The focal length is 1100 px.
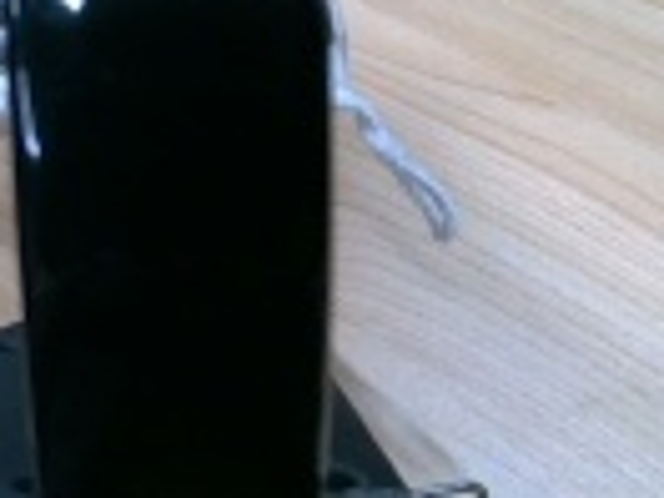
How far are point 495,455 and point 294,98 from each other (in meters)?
0.219

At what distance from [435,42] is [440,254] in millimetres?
97

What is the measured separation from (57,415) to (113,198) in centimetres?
1.3

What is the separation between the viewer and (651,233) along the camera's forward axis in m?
0.312

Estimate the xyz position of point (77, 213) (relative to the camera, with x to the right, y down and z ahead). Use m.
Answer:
(-0.013, -0.002, 0.055)

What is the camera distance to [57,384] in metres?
0.059

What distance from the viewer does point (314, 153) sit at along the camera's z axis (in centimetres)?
5.7

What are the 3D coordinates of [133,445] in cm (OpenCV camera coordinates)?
(-1.1, 1.1, 6.0)

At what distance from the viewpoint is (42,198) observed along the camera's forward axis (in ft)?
0.181

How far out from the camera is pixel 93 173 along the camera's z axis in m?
0.055

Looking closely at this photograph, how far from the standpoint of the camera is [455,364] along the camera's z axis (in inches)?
11.21

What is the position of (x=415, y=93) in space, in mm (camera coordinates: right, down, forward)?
(23, -48, 365)

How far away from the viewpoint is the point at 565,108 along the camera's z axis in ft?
1.154

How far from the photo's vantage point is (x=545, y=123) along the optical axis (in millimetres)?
347

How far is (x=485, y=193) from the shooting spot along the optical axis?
32.8 centimetres
